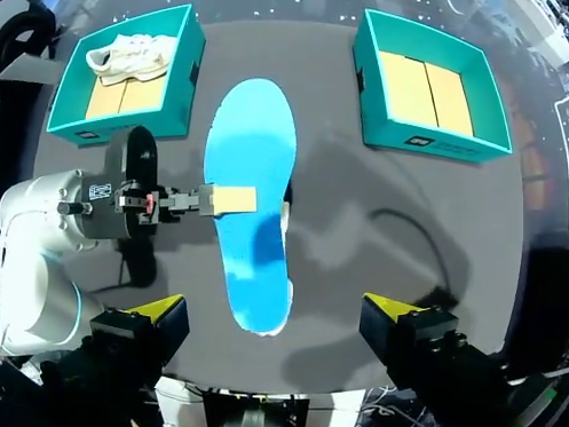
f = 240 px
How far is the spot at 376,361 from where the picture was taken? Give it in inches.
Maybe 19.2 inches.
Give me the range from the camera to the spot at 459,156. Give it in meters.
Depth: 0.481 meters.
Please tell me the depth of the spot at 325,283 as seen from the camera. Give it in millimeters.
Looks like 495 millimeters.
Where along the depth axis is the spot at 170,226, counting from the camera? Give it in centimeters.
I'd estimate 49.5 centimeters.
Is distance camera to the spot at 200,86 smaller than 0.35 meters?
No
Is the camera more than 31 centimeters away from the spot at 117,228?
No
